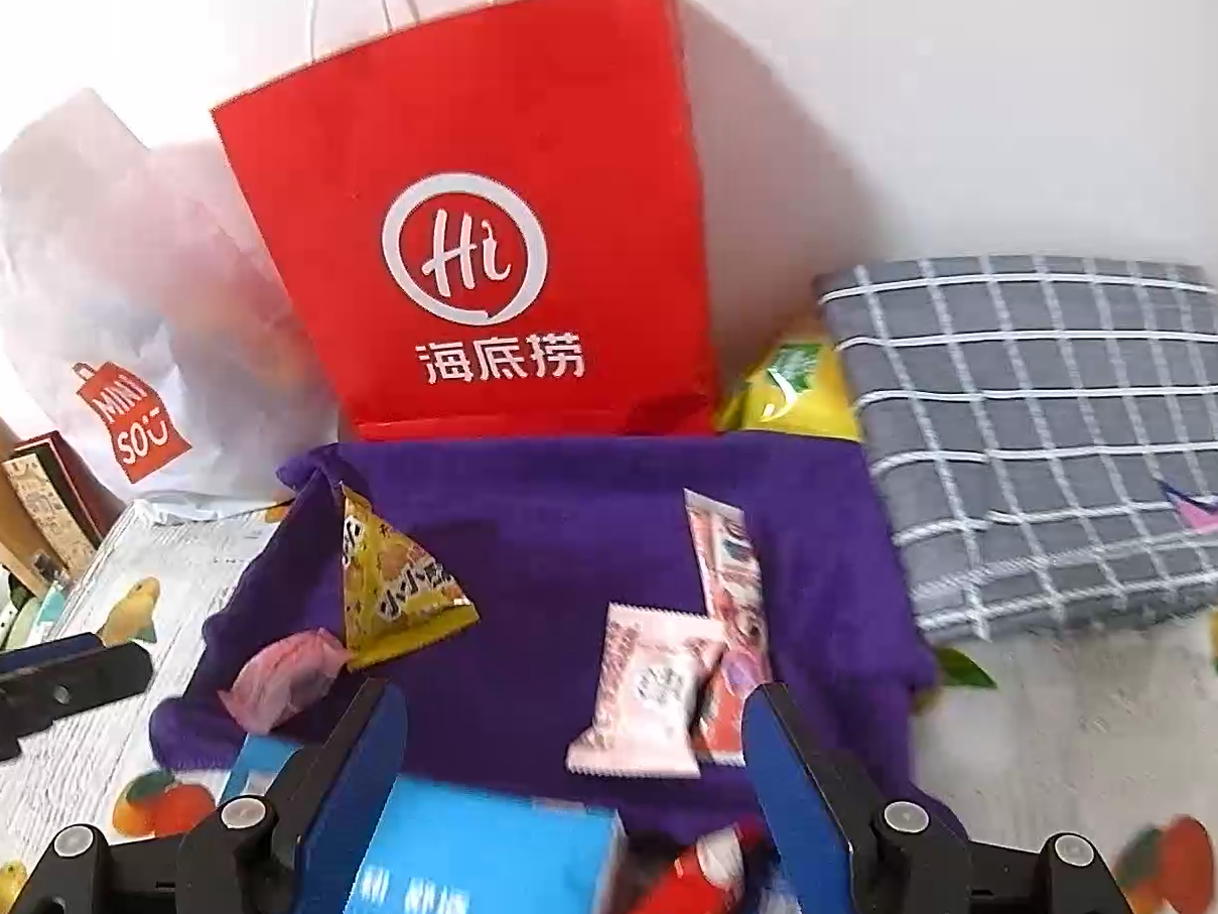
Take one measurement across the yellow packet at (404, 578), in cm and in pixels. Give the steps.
Actual size: about 5.8 cm
Edge pixels: (343, 578), (457, 579)
Apparent size = sqrt((457 - 343)^2 + (579 - 578)^2) = 114 px
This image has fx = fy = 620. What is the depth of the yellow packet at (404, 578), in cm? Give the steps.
Distance from the camera = focal length * actual size / apparent size = 620 * 5.8 / 114 = 31.5 cm
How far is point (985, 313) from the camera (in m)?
0.292
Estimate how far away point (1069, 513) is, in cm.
24.4
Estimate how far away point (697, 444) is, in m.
0.326
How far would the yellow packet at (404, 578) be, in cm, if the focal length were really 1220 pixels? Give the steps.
Distance from the camera = focal length * actual size / apparent size = 1220 * 5.8 / 114 = 62.1 cm
